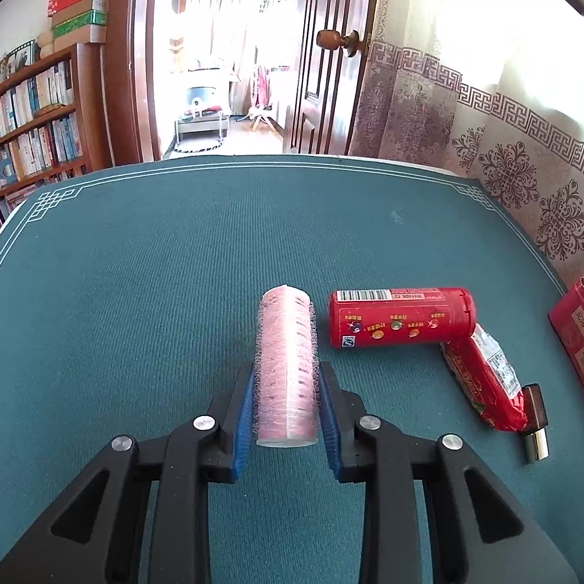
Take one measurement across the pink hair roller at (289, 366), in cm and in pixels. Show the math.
Real size ≈ 2.6 cm
Edge pixels: (254, 366), (316, 366)
Apparent size = 316 − 254 = 62 px
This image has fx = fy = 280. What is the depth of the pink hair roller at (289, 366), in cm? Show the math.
Depth = focal length × real size / apparent size = 280 × 2.6 / 62 = 11.7 cm
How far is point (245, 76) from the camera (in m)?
3.237
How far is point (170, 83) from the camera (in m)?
2.079
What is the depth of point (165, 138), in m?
2.161
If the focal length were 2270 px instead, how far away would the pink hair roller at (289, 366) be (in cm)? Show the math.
Depth = focal length × real size / apparent size = 2270 × 2.6 / 62 = 95.2 cm
